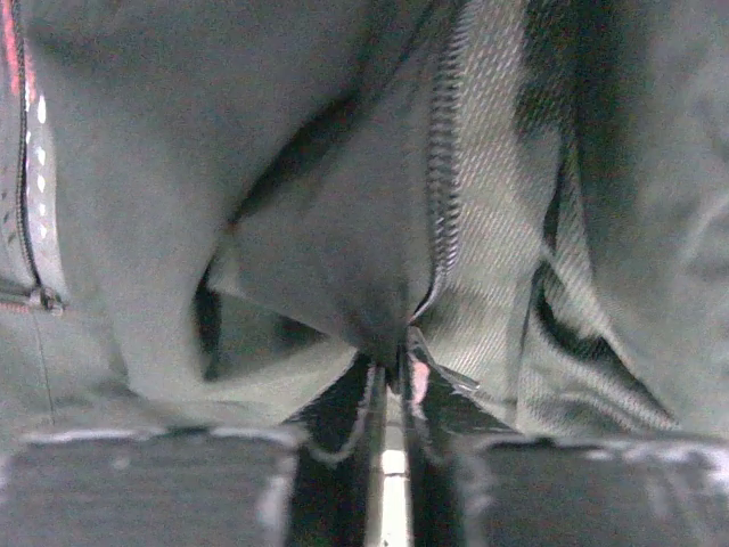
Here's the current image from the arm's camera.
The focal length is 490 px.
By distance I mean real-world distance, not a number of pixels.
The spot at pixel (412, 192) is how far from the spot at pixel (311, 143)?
3.4 cm
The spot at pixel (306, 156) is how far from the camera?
14.4 cm
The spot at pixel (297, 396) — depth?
22.5 cm
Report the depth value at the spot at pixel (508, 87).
14.2 cm
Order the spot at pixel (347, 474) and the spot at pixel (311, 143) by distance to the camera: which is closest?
the spot at pixel (347, 474)
